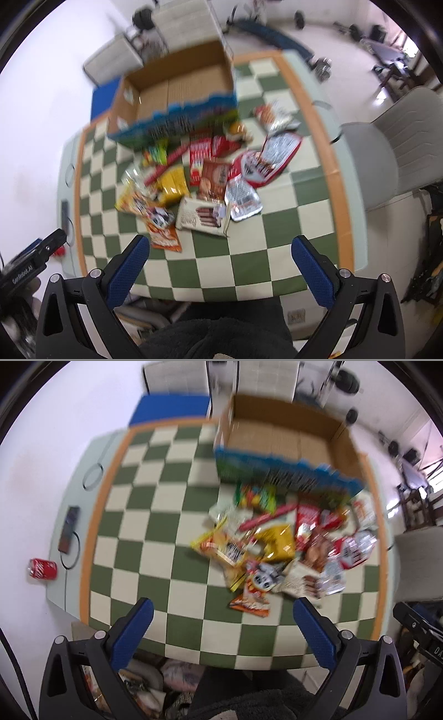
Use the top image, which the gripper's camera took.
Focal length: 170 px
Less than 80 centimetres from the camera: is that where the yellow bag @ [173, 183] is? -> yes
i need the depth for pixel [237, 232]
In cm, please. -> roughly 35.4 centimetres
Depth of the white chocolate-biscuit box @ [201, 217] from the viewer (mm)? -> roughly 347 millimetres
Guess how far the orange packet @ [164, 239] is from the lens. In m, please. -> roughly 0.366 metres
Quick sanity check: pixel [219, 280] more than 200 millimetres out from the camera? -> yes
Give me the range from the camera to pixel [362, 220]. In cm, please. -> roughly 28.8 centimetres
